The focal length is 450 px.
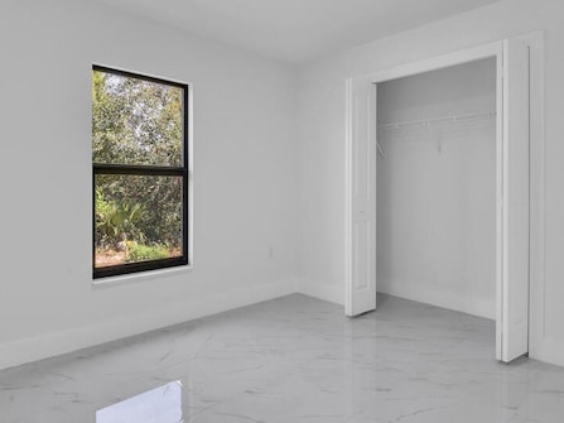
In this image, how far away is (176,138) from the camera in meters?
3.81

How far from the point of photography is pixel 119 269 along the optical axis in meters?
3.45

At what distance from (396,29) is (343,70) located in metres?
0.69

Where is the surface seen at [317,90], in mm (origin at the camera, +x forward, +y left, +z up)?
(4608, -362, 1260)

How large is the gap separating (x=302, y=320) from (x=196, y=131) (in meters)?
1.87

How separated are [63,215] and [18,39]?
119 cm

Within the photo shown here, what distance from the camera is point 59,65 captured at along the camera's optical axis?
2.96 m

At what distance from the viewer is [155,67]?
11.5 feet

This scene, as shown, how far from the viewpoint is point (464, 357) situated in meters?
3.11

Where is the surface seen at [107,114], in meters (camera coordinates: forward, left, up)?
(3.35, 1.35, 0.75)

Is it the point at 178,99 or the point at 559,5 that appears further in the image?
the point at 178,99

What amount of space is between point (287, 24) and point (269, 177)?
152 cm

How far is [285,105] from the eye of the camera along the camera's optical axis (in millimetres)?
4693

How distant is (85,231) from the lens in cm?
316

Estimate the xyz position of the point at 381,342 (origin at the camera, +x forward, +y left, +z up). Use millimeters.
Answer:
(3381, -726, -959)

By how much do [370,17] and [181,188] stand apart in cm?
209

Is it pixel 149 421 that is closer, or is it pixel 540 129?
pixel 149 421

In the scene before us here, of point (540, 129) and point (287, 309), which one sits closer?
point (540, 129)

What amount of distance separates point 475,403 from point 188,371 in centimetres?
164

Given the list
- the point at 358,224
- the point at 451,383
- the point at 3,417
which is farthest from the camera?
the point at 358,224

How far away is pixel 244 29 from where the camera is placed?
146 inches

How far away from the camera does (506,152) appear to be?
2.97 meters

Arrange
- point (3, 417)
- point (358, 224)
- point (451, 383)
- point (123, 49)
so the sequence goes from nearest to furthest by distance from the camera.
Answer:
point (3, 417), point (451, 383), point (123, 49), point (358, 224)
